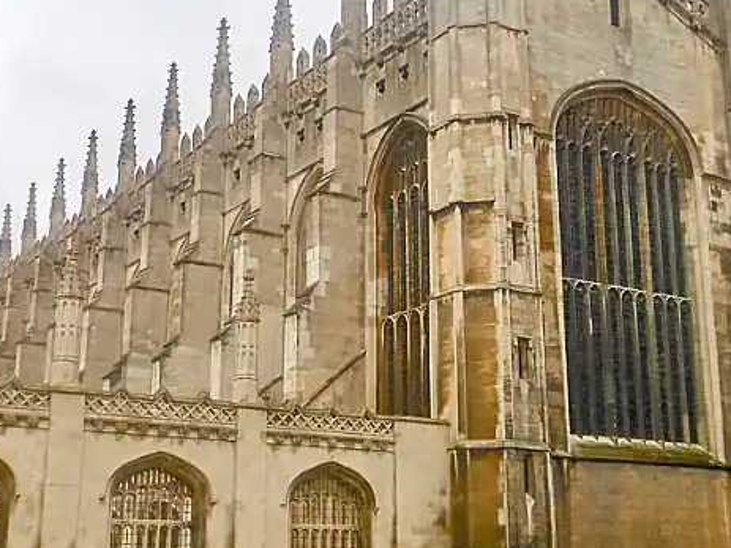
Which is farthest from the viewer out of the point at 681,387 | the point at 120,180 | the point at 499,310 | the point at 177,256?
the point at 120,180

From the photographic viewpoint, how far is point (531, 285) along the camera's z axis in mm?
28891

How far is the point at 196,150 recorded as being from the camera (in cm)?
4514

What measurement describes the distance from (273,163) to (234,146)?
5.12 meters

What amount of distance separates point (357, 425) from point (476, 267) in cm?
476

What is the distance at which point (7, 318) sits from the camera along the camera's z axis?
195ft

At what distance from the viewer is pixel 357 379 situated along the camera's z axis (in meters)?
33.4

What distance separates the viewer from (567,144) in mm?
32644

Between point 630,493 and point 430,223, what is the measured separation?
833cm

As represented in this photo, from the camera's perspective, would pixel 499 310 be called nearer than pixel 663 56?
Yes

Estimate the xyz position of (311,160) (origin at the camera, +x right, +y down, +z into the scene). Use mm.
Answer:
(-1718, -3641, 37926)

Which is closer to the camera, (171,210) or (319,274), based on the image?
(319,274)

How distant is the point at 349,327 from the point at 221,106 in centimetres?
1420

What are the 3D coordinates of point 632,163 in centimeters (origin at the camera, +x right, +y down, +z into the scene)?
(760, -316, 3409)

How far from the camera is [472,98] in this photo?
29.8 metres

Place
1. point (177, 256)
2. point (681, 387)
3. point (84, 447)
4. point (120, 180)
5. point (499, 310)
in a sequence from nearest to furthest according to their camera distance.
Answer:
point (84, 447), point (499, 310), point (681, 387), point (177, 256), point (120, 180)

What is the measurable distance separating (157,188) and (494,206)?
21636mm

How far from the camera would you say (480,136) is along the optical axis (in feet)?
96.5

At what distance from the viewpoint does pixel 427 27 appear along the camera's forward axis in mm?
32900

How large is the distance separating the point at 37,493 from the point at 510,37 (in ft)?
53.5

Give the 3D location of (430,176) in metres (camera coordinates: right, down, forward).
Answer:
(1.65, -2.51, 30.38)

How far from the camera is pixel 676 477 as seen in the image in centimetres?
3144
